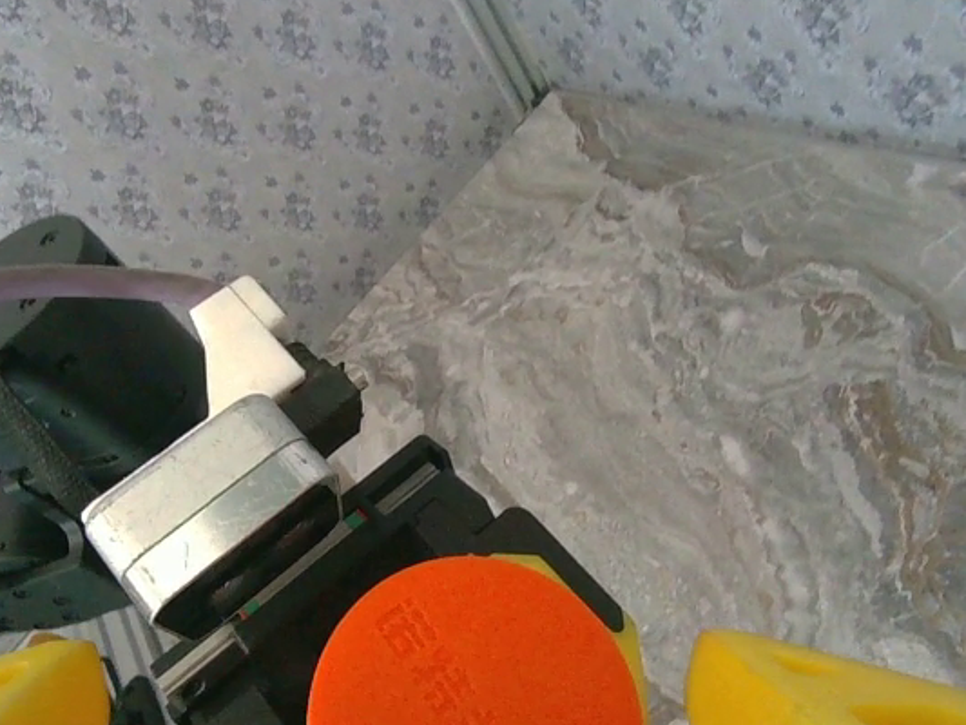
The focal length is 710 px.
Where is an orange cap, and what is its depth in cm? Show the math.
Position in the image: (477, 707)
Edge pixels: (310, 696), (635, 696)
Size in the image = 635 - 310 = 325 px
Real size ~ 4.8 cm
Depth = focal length * real size / size in the image = 710 * 4.8 / 325 = 10.5 cm
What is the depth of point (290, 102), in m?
0.721
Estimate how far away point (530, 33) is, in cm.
77.2
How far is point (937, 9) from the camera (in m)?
0.434
